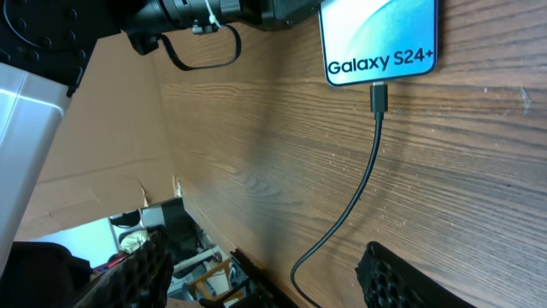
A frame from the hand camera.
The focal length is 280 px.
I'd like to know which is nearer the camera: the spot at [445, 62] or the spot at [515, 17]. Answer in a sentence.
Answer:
When the spot at [445, 62] and the spot at [515, 17] are compared by distance to the camera, the closer is the spot at [515, 17].
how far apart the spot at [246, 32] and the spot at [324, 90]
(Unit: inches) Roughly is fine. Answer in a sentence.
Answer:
The actual distance between the spot at [246, 32] and the spot at [324, 90] is close to 7 in.
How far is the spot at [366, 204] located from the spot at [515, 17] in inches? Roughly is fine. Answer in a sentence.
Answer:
The spot at [366, 204] and the spot at [515, 17] sit about 7 in from each other.
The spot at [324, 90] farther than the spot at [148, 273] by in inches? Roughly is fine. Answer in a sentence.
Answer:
Relative to the camera, the spot at [324, 90] is deeper than the spot at [148, 273] by 9 in.
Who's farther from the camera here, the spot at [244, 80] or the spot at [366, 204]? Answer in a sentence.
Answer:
In terms of distance to the camera, between the spot at [244, 80] and the spot at [366, 204] the larger belongs to the spot at [244, 80].
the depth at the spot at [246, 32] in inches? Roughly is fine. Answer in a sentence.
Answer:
The spot at [246, 32] has a depth from the camera of 15 in.
